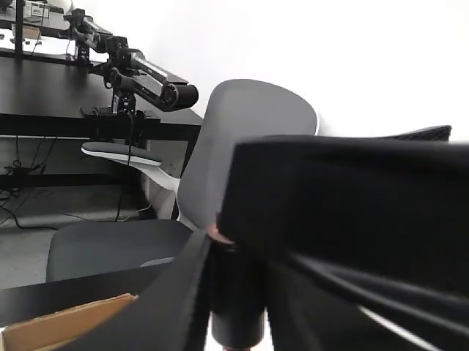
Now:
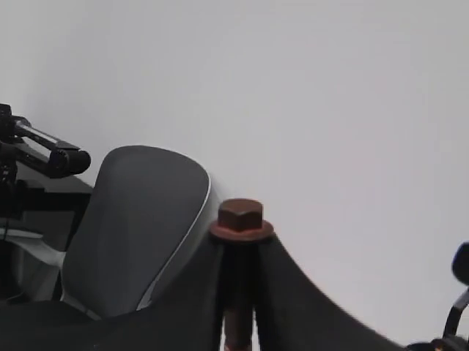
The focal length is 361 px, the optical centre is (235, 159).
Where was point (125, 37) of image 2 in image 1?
out of view
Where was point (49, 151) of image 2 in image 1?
[161, 85]
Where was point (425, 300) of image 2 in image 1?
out of view
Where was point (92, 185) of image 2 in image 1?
[202, 117]
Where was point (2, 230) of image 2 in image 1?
[126, 157]
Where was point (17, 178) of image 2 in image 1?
[137, 109]
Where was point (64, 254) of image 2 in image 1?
[178, 180]
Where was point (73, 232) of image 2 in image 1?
[187, 161]
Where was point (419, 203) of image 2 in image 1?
out of view
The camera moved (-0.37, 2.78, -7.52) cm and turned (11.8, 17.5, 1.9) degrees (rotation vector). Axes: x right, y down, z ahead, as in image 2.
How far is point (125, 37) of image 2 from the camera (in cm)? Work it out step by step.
Same point in image 1: out of view, so can't triangulate
Depth by eye ~ 131.0 cm
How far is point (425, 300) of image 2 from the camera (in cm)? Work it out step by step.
Same point in image 1: out of view, so can't triangulate
Depth by eye ~ 67.9 cm
